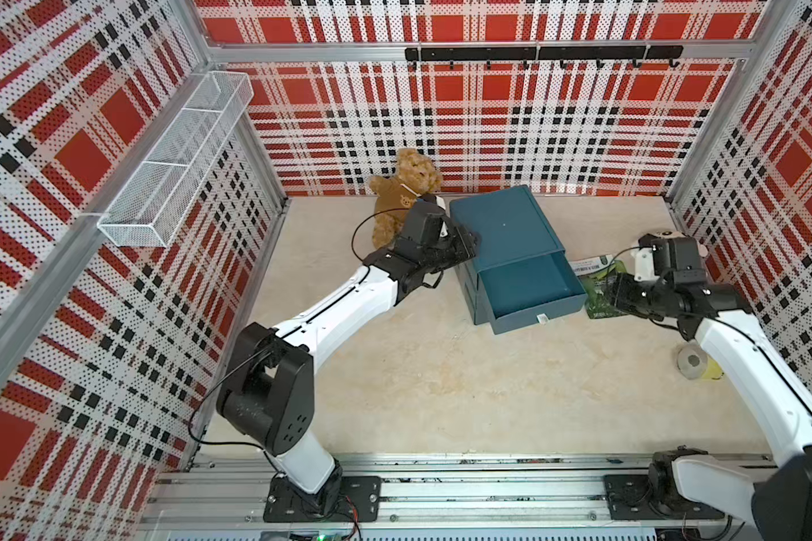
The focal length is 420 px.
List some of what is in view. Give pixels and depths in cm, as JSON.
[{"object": "teal drawer cabinet", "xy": [521, 269], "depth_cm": 81.1}, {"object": "brown teddy bear", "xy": [416, 174], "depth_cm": 111.7}]
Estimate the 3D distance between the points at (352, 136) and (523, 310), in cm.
68.6
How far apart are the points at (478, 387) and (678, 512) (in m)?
0.398
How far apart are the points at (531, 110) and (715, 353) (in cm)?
73.8
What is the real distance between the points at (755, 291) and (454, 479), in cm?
77.5
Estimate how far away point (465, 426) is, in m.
0.835
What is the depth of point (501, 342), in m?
0.948
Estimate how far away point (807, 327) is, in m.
0.810
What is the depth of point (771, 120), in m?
0.903
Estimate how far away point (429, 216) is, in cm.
66.0
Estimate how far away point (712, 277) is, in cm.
111.2
